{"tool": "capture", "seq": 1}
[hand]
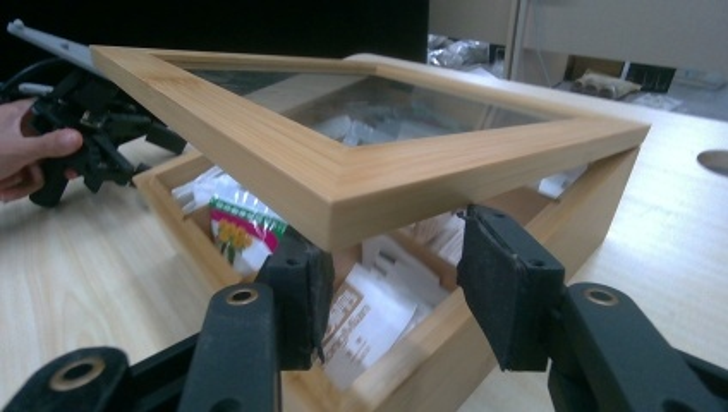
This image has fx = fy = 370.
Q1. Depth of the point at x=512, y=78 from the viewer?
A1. 1.63 meters

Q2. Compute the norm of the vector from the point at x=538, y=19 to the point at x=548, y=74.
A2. 0.37 meters

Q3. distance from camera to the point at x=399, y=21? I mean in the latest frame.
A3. 1.29 meters

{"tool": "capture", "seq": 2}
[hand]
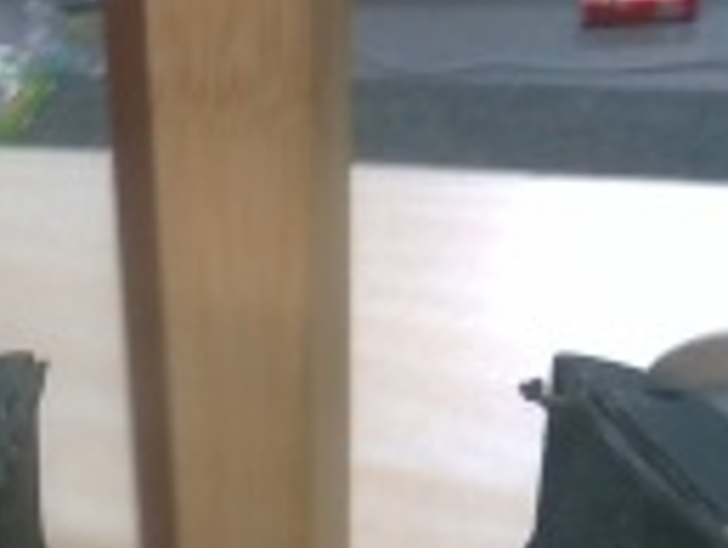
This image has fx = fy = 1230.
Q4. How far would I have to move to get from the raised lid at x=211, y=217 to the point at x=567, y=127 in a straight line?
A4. 1.40 meters

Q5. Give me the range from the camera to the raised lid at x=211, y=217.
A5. 0.13 meters

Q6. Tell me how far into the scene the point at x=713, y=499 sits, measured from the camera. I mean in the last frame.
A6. 0.08 meters

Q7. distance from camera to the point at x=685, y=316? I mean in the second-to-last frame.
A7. 0.21 meters

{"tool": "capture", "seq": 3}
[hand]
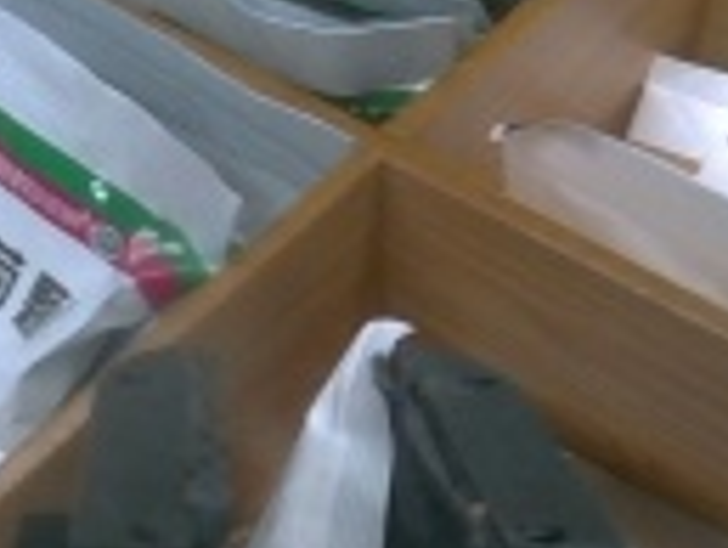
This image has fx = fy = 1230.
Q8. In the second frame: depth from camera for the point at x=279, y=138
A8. 0.12 meters

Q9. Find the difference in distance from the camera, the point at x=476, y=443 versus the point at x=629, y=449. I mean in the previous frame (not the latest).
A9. 0.21 meters

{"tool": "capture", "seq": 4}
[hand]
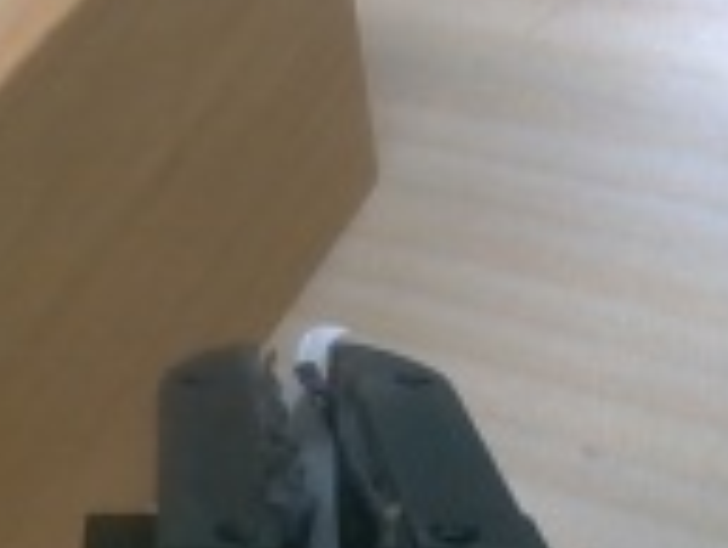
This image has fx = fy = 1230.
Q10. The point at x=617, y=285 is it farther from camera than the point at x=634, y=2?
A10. no

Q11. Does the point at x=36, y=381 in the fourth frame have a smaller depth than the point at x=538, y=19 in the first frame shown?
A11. yes

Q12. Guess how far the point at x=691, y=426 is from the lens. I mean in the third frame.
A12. 0.12 meters

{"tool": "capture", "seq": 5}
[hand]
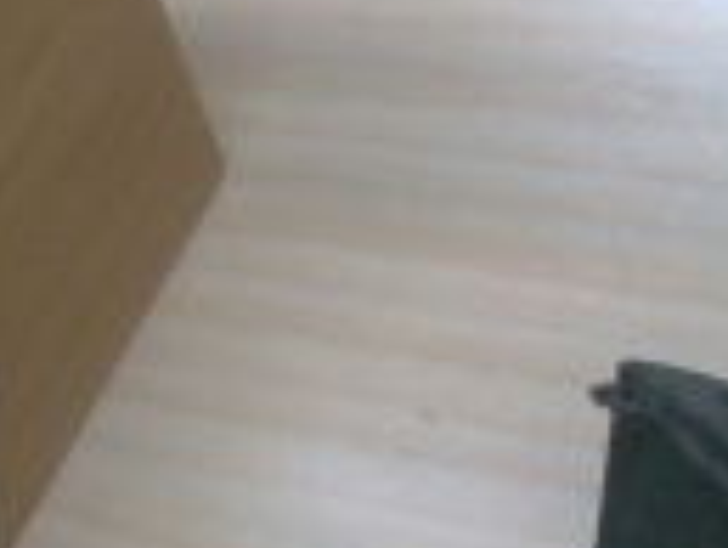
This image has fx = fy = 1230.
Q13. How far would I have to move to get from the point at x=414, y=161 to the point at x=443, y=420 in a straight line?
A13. 0.05 meters

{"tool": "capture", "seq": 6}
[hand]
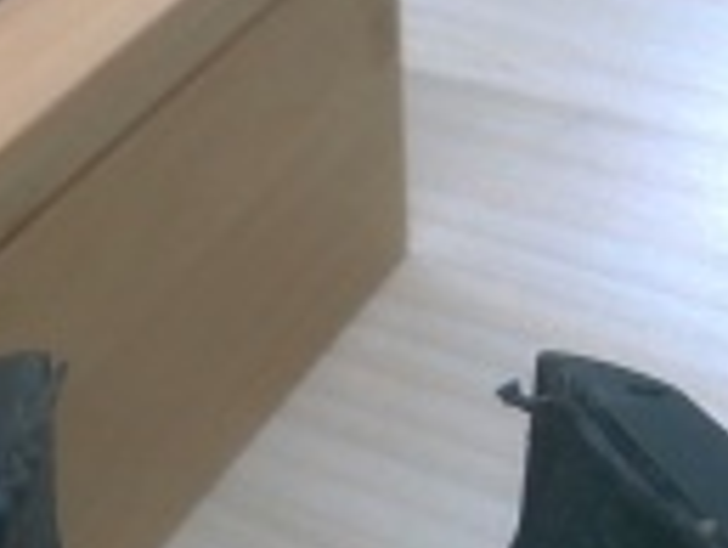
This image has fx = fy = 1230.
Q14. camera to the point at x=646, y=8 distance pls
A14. 0.31 meters

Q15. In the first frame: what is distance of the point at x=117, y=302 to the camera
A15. 0.26 meters

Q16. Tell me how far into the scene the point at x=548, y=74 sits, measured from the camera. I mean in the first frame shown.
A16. 1.77 meters

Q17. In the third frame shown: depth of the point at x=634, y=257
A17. 0.12 meters

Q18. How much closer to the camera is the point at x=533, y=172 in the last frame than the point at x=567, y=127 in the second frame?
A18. 1.23 meters

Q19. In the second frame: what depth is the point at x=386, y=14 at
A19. 1.75 meters

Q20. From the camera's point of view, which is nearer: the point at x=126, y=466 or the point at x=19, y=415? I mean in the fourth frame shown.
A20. the point at x=19, y=415

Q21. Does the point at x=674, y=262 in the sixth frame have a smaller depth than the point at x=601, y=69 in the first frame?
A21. yes

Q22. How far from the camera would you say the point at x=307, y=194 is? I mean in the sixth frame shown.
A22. 0.21 meters

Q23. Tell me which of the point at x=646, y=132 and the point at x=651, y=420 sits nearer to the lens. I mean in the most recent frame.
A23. the point at x=651, y=420

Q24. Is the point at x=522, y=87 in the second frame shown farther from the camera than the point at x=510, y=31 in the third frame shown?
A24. yes

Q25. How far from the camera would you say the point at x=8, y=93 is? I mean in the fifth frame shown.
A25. 0.16 meters

